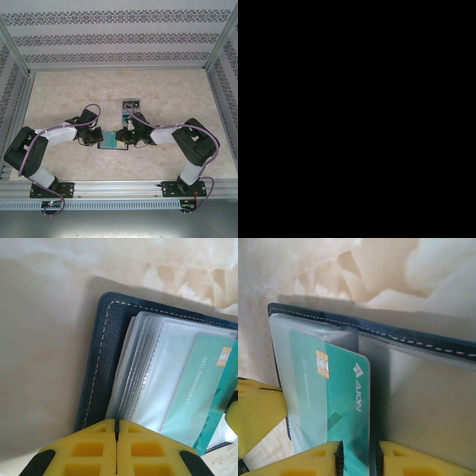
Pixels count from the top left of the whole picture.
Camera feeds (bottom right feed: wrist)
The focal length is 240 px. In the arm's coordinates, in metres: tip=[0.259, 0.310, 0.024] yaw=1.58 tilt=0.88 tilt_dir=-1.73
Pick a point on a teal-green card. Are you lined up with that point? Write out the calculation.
Teal-green card: at (340, 403)
Spot straight below the gripper: (360, 452)
Gap right in the image ~ -0.011 m
Gap up in the image ~ 0.018 m
Image right, in the arm's axes = (cos(yaw), sin(yaw)) = (cos(1.58), sin(1.58)) = (-0.009, 1.000)
Image up, in the arm's axes = (-sin(yaw), cos(yaw)) = (-1.000, -0.009)
Move = gap right * image right + gap up * image up = -0.011 * (-0.009, 1.000) + 0.018 * (-1.000, -0.009) = (-0.018, -0.011) m
Goal = tip + move = (0.259, 0.310) + (-0.018, -0.011) = (0.241, 0.299) m
Distance to move = sqrt((-0.018)**2 + (-0.011)**2) = 0.021 m
Lined up (within 0.02 m)? 0.021 >= 0.02, so no
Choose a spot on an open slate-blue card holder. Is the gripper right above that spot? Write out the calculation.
Open slate-blue card holder: at (454, 346)
Spot straight below the gripper: (360, 452)
Gap right in the image ~ 0.026 m
Gap up in the image ~ 0.047 m
Image right, in the arm's axes = (cos(yaw), sin(yaw)) = (cos(1.58), sin(1.58)) = (-0.009, 1.000)
Image up, in the arm's axes = (-sin(yaw), cos(yaw)) = (-1.000, -0.009)
Move = gap right * image right + gap up * image up = 0.026 * (-0.009, 1.000) + 0.047 * (-1.000, -0.009) = (-0.047, 0.026) m
Goal = tip + move = (0.259, 0.310) + (-0.047, 0.026) = (0.212, 0.336) m
Distance to move = sqrt((-0.047)**2 + 0.026**2) = 0.054 m
Lined up (within 0.02 m)? 0.054 >= 0.02, so no
